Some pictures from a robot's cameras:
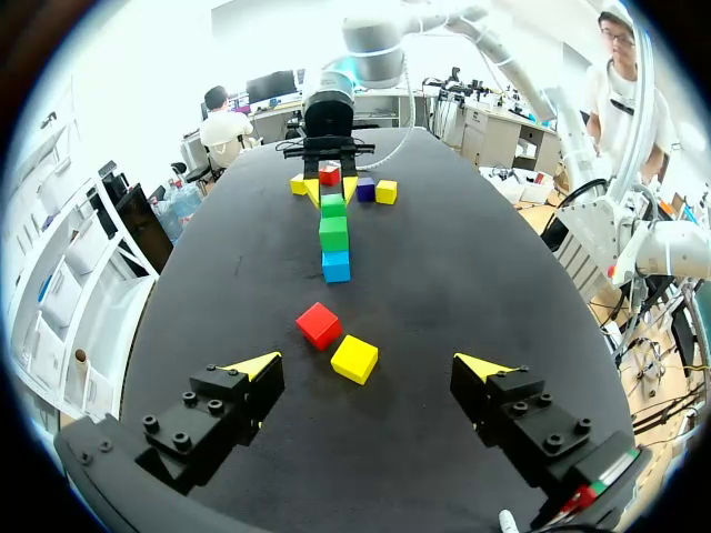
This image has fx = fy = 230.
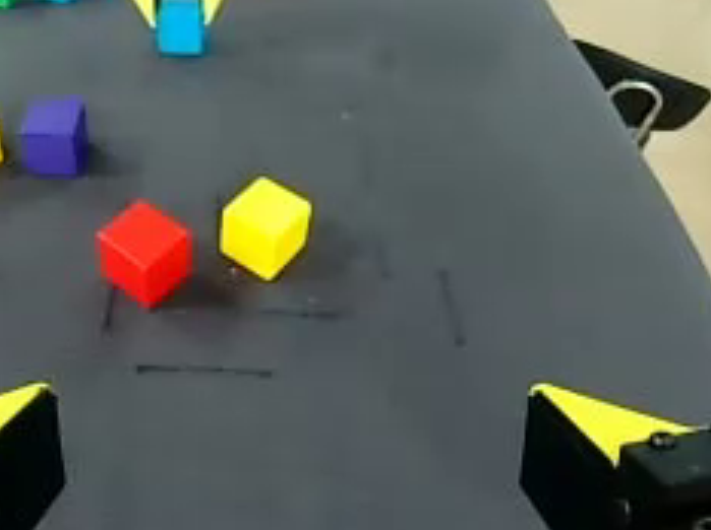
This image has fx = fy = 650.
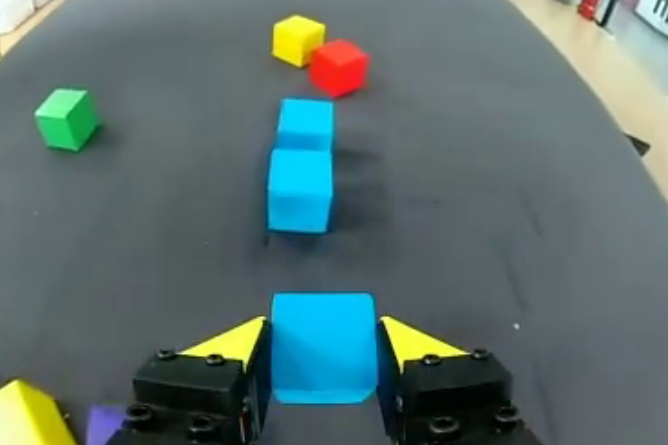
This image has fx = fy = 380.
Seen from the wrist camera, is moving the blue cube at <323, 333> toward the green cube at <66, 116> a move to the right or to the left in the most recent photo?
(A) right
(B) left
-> (B)
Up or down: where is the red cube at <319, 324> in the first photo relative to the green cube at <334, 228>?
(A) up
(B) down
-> (B)
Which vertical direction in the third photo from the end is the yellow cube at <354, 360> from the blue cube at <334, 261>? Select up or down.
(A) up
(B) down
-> (B)
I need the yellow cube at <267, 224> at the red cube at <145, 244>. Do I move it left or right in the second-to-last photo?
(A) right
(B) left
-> (B)
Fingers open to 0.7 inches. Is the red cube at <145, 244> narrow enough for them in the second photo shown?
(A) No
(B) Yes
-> (A)
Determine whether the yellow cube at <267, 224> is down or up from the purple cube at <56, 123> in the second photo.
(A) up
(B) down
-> (B)
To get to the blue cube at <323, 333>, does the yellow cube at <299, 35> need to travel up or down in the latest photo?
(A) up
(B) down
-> (B)
